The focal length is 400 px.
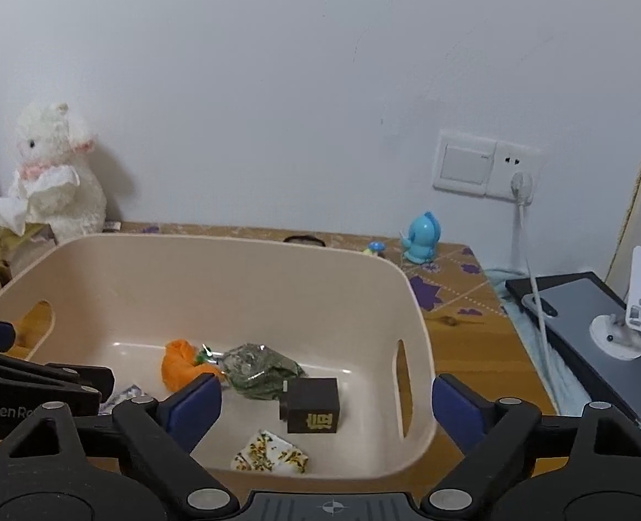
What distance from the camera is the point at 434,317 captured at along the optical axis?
1.502 feet

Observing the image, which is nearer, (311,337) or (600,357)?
(311,337)

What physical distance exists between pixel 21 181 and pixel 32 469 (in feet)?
1.92

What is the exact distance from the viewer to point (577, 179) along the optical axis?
579 millimetres

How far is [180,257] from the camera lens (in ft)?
1.06

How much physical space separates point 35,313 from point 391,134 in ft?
1.74

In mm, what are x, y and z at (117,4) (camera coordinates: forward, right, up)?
(464, -302, 383)

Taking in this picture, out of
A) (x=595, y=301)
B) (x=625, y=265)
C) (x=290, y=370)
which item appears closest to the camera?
(x=290, y=370)

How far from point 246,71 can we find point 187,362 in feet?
1.32

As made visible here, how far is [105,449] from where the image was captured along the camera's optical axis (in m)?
0.08

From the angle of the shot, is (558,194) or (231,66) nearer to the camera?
(231,66)

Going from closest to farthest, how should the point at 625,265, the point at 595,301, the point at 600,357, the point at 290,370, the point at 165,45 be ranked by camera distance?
the point at 290,370 → the point at 600,357 → the point at 165,45 → the point at 595,301 → the point at 625,265

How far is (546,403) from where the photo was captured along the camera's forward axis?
338 mm

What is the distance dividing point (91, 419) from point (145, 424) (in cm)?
1.6

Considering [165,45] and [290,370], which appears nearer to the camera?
[290,370]

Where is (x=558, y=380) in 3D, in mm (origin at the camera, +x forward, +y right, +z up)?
(455, 313, -154)

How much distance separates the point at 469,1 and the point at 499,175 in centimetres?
27.0

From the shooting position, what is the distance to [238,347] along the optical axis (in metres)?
0.35

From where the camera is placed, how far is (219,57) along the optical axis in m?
0.51

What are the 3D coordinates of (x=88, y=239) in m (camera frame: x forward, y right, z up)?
(0.311, -0.199, 0.021)

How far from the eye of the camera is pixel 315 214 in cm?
62.8

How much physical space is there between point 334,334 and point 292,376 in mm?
51

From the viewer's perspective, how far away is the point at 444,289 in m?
0.51
